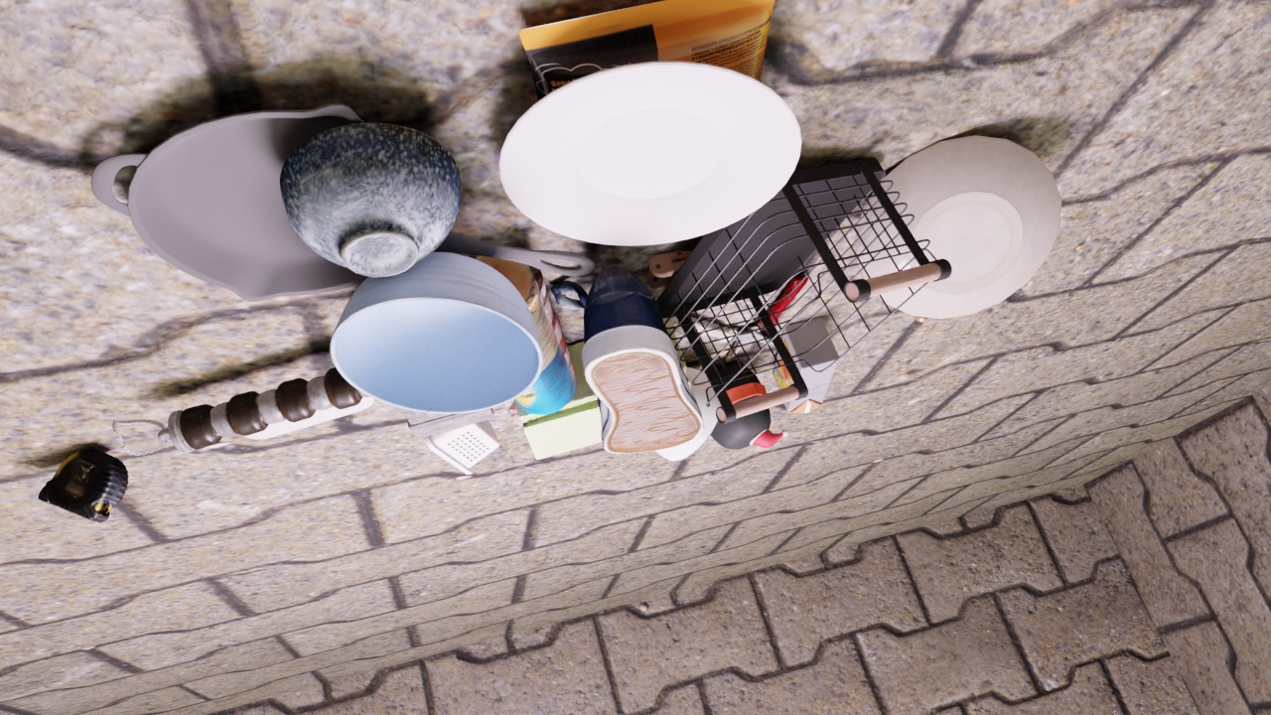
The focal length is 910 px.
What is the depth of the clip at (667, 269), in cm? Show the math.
Edge pixels: (685, 250), (653, 288)
Physical size parallel to the image plane ~ 4.7 cm
Size in the image = sqrt((685 - 653)**2 + (288 - 250)**2) = 50 px
Depth = focal length * physical size / size in the image = 910 * 4.7 / 50 = 85.5 cm
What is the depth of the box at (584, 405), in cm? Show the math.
Edge pixels: (652, 328), (535, 456)
Physical size parallel to the image plane ~ 18.6 cm
Size in the image = sqrt((652 - 535)**2 + (456 - 328)**2) = 173 px
Depth = focal length * physical size / size in the image = 910 * 18.6 / 173 = 97.8 cm
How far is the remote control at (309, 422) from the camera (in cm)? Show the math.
Edge pixels: (246, 438), (373, 401)
Physical size parallel to the image plane ~ 13.6 cm
Size in the image = sqrt((373 - 246)**2 + (438 - 401)**2) = 132 px
Depth = focal length * physical size / size in the image = 910 * 13.6 / 132 = 93.8 cm
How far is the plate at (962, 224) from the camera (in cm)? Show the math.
Edge pixels: (968, 136), (968, 315)
Physical size parallel to the image plane ~ 16.8 cm
Size in the image = 315 - 136 = 179 px
Depth = focal length * physical size / size in the image = 910 * 16.8 / 179 = 85.4 cm
